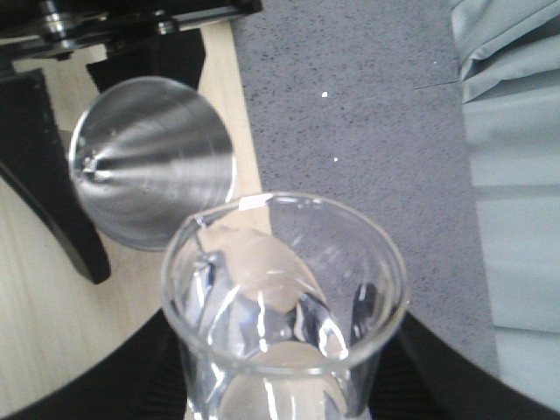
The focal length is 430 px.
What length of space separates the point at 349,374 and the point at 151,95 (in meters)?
0.083

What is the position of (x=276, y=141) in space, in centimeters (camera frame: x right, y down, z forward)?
(-0.5, -4.7, 34.2)

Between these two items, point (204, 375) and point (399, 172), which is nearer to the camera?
point (204, 375)

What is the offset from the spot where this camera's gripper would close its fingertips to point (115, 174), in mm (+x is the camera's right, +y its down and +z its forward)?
(-50, -39, 8)

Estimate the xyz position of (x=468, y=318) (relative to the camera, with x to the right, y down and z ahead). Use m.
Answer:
(0.225, 0.144, 0.525)

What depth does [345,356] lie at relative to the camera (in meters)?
0.087

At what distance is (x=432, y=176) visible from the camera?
18.92 inches

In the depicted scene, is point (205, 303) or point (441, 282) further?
point (441, 282)

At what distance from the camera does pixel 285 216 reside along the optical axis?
0.099 metres

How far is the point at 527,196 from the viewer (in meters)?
0.517

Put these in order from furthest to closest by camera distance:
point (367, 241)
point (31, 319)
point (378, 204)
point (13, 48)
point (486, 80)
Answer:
point (486, 80)
point (378, 204)
point (31, 319)
point (13, 48)
point (367, 241)

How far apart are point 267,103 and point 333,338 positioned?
25.5 cm

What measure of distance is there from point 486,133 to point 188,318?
0.500m

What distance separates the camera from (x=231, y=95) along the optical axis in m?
0.294

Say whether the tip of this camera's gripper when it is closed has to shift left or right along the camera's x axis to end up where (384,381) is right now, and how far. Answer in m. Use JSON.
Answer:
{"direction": "right", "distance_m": 0.022}

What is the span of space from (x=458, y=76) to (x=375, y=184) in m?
0.202

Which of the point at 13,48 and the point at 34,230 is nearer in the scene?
the point at 13,48

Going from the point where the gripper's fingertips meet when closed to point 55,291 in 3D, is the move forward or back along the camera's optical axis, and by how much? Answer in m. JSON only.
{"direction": "forward", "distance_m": 0.106}

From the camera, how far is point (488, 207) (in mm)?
551

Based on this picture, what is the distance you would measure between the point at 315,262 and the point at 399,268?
0.020m

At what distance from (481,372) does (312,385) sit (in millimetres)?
35

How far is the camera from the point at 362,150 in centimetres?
40.8

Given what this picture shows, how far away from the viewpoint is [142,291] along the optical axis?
25.2cm

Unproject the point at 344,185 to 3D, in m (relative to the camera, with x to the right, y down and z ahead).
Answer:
(0.056, -0.013, 0.390)

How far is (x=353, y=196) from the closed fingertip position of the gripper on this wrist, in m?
0.291

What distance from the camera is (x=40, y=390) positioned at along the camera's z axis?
8.60 inches

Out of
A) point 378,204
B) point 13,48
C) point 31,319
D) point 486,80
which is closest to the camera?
point 13,48
